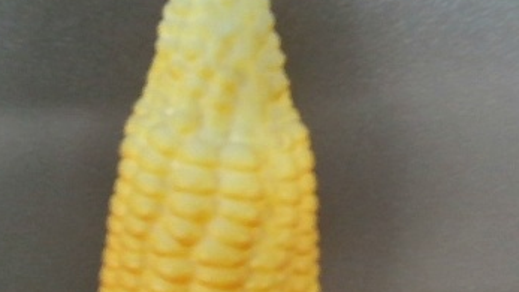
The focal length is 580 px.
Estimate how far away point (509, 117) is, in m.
0.130
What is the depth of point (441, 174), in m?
0.134
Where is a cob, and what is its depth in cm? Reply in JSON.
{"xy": [210, 258], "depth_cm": 10.2}
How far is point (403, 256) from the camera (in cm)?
14.1
